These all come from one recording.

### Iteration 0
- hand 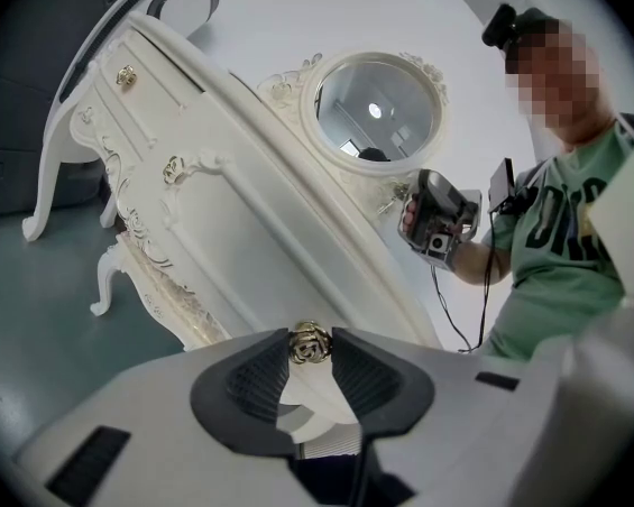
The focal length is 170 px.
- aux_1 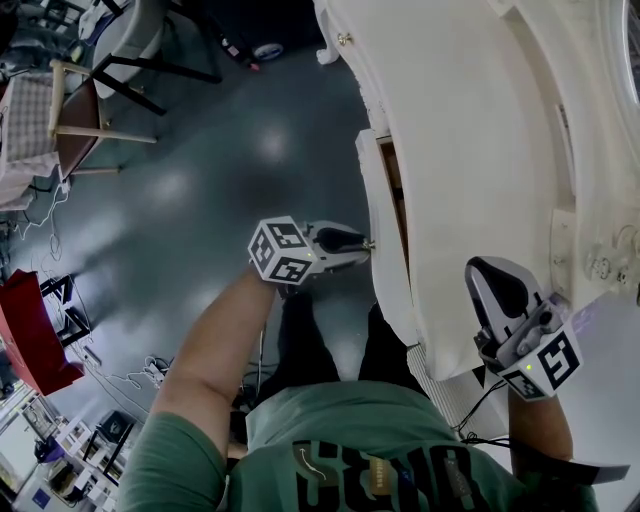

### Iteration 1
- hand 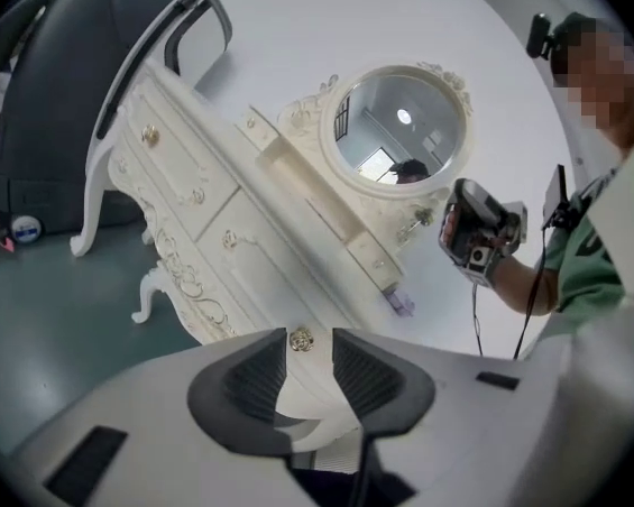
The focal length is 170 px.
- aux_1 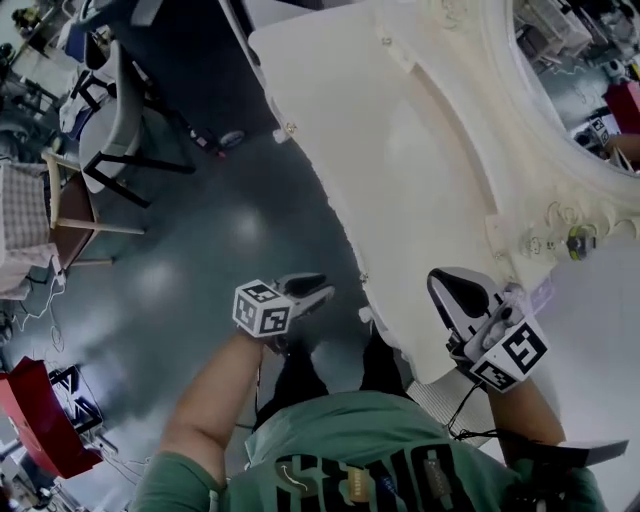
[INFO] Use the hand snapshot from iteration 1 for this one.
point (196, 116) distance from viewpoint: 6.8 inches

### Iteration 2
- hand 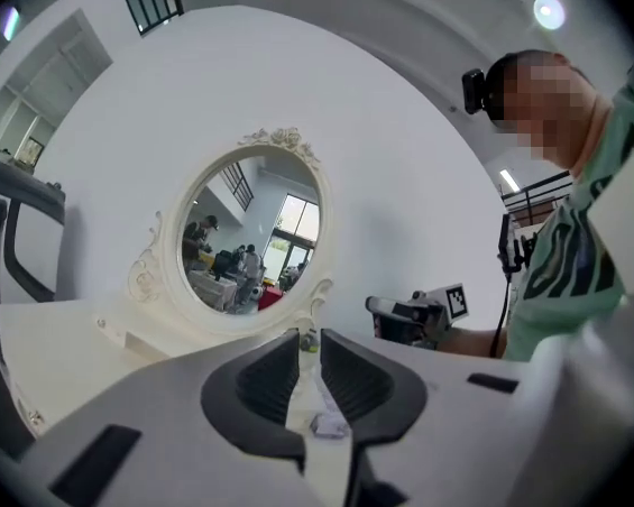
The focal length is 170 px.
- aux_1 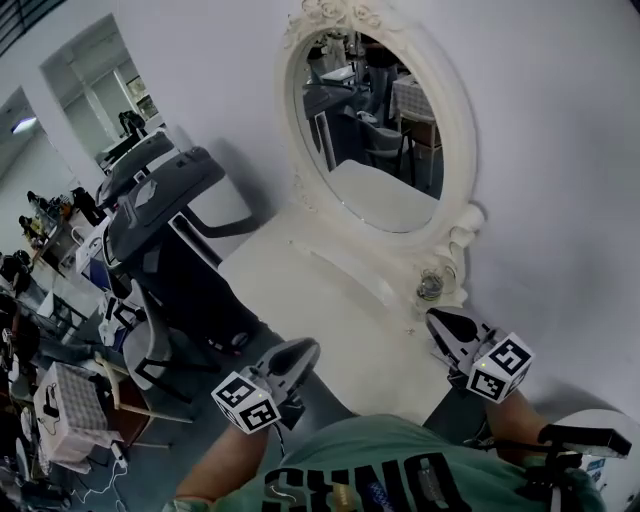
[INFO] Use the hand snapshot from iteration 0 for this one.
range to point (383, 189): 20.6 inches
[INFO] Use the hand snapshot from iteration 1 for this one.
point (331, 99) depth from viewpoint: 19.5 inches
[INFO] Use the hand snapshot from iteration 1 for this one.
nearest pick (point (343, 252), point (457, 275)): point (343, 252)
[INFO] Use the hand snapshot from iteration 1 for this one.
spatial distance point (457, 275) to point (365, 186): 21.0 inches
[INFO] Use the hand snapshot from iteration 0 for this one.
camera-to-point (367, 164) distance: 20.5 inches
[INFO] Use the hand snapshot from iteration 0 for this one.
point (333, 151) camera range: 19.6 inches
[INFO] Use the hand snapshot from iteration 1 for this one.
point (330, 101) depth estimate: 19.6 inches
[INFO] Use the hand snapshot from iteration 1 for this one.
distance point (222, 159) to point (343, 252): 14.7 inches
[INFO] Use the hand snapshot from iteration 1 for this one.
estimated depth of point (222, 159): 7.5 inches
